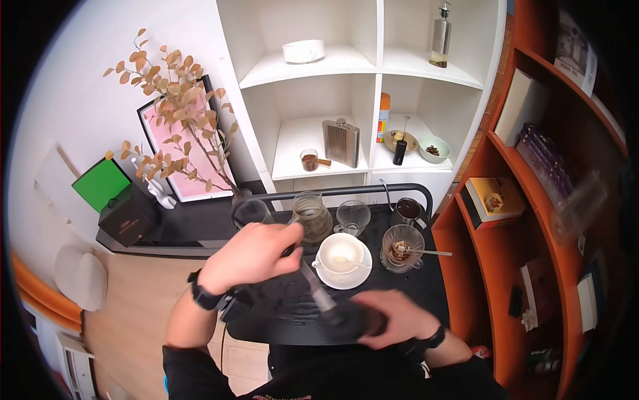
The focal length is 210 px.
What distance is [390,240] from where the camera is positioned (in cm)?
47.0

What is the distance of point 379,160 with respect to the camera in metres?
0.706

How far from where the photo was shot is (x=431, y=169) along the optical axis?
684 mm

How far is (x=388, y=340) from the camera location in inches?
9.40

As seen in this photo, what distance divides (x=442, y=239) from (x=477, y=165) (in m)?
0.430

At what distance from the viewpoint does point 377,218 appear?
0.607 metres

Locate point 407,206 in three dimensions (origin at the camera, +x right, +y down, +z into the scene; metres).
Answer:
(0.234, -0.009, 0.523)

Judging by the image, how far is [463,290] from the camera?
30.96 inches

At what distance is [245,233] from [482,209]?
738 millimetres

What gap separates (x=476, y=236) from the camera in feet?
1.960

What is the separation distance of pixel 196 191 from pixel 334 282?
1.167 m

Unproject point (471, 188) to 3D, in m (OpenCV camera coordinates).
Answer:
(0.569, -0.080, 0.622)

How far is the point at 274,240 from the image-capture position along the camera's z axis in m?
0.247

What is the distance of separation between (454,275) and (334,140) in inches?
32.31

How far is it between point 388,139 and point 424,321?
2.119 feet

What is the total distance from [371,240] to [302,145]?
49.1 centimetres

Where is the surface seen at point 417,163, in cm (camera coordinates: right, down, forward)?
(35.6, -17.0, 68.8)

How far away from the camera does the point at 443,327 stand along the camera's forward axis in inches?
10.72
